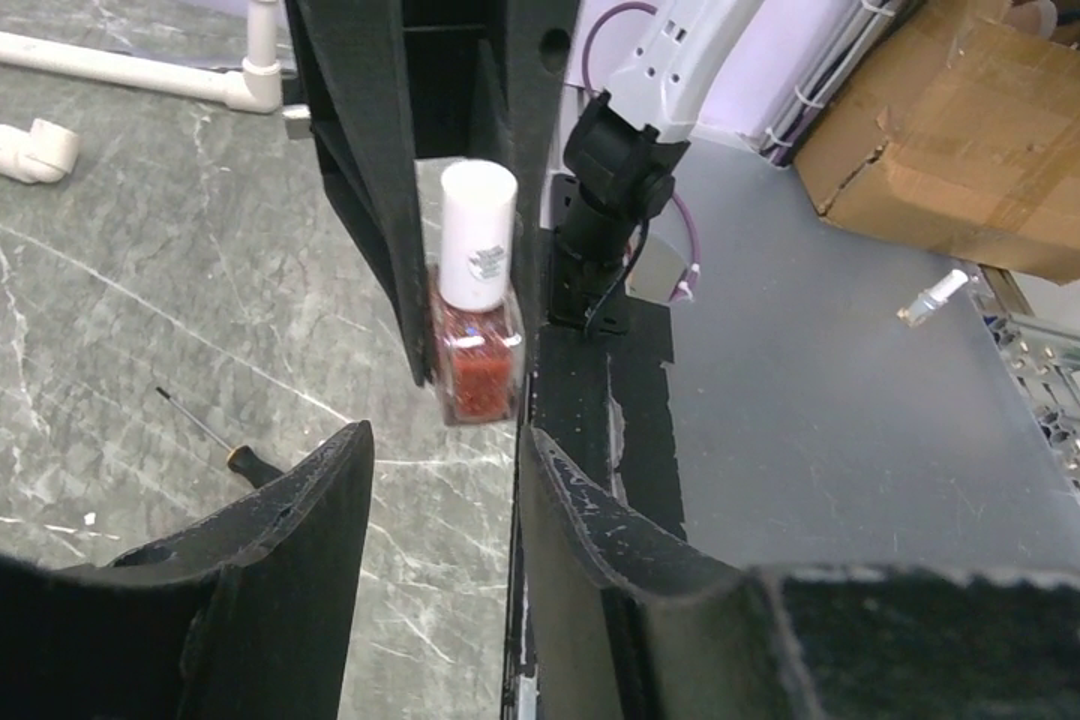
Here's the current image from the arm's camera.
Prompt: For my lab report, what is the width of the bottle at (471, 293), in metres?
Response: 0.019 m

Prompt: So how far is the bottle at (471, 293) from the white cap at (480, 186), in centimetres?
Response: 2.5 cm

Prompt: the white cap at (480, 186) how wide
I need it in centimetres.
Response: 1.5 cm

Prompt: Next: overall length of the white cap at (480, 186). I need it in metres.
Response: 0.033 m

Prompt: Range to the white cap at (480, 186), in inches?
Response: 5.3 in

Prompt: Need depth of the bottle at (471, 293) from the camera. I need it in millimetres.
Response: 148 mm

